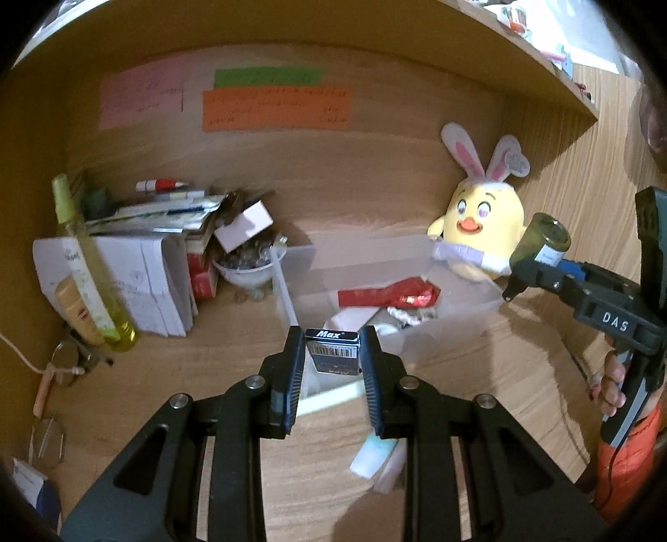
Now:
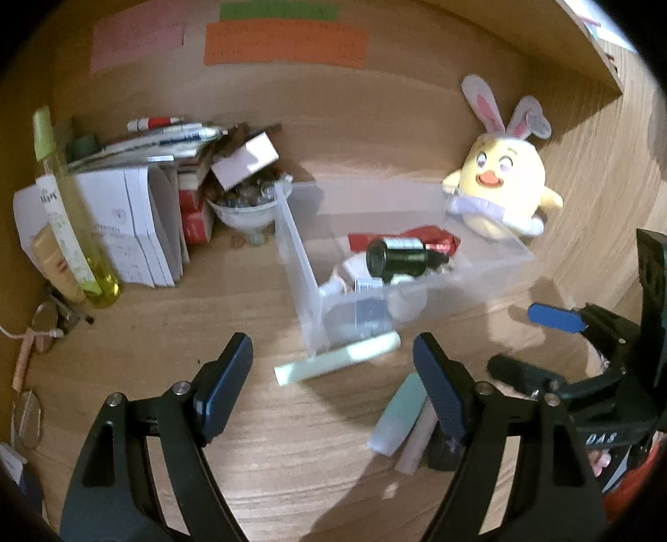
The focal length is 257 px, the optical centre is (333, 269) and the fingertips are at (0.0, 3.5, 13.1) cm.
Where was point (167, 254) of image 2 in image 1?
[179, 310]
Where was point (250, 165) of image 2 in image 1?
[248, 231]
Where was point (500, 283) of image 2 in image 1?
[478, 324]
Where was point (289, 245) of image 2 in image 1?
[283, 303]
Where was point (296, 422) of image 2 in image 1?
[292, 451]
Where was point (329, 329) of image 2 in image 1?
[317, 375]
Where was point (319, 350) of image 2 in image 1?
[311, 392]
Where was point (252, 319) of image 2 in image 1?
[254, 366]
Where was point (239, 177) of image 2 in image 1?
[239, 242]
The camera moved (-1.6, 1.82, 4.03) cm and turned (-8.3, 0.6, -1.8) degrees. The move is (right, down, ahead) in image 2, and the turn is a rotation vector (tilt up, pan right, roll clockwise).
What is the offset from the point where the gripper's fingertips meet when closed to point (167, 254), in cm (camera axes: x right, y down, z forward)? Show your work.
In image 1: (179, 310)
Lens distortion: too large to triangulate
Depth ~ 21.4 cm
Right of the camera ~ -16.2 cm
Down from the camera ~ -1.5 cm
Offset = (right, down, depth) - fingertips = (-16.2, -1.5, 21.4) - (0.0, 3.5, 13.1) = (-16.2, -5.0, 8.3) cm
If I closed now, would that point be between the fingertips? no
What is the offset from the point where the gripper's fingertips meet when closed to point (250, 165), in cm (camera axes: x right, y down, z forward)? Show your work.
In image 1: (248, 231)
Lens distortion: too large to triangulate
Depth ~ 25.7 cm
Right of the camera ~ -9.1 cm
Down from the camera ~ -11.6 cm
Offset = (right, down, depth) - fingertips = (-9.1, -11.6, 25.7) - (0.0, 3.5, 13.1) = (-9.1, -15.1, 12.6) cm
If I closed now, would that point be between the fingertips? no
